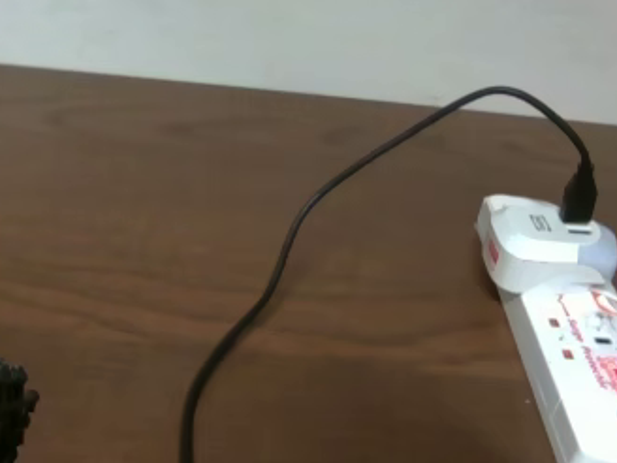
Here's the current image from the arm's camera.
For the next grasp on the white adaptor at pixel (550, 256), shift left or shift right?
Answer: Right
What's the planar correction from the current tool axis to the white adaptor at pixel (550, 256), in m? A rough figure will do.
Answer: Right: 0.13 metres, down: 0.10 metres
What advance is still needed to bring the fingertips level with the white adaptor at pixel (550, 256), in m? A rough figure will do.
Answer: Approx. 0.21 metres
